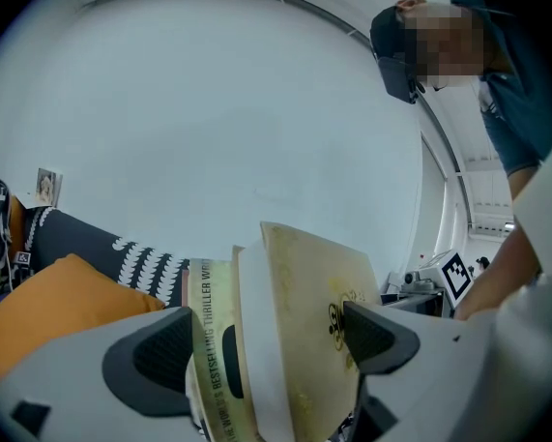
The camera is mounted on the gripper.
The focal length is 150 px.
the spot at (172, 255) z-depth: 39cm.
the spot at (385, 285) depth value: 74cm.
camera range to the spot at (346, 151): 65cm.
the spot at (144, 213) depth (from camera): 38cm.
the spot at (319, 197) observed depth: 59cm.
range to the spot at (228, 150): 48cm.
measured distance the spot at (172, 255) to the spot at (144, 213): 18cm.
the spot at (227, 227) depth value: 47cm.
